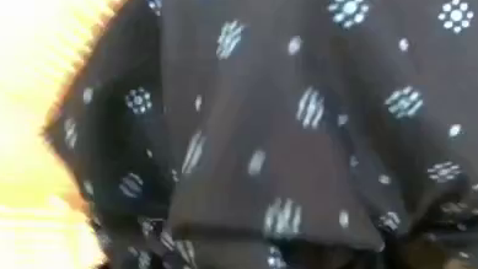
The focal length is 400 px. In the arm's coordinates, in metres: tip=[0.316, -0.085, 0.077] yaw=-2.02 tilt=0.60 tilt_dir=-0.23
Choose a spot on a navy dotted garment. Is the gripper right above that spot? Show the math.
Navy dotted garment: at (369, 98)
Spot straight below the gripper: (313, 228)
Gap right in the picture ≈ 0.013 m
Gap up in the picture ≈ 0.025 m
Picture right, in the arm's axes = (cos(yaw), sin(yaw)) = (cos(-2.02), sin(-2.02)) = (-0.434, -0.901)
Picture up, in the arm's axes = (-sin(yaw), cos(yaw)) = (0.901, -0.434)
Move = gap right · picture right + gap up · picture up = 0.013 · (-0.434, -0.901) + 0.025 · (0.901, -0.434) = (0.017, -0.023) m
New position = tip + move = (0.316, -0.085) + (0.017, -0.023) = (0.333, -0.108) m
Length of the move = √(0.017² + (-0.023)²) = 0.029 m
Lined up (within 0.02 m)? 0.029 ≥ 0.02, so no
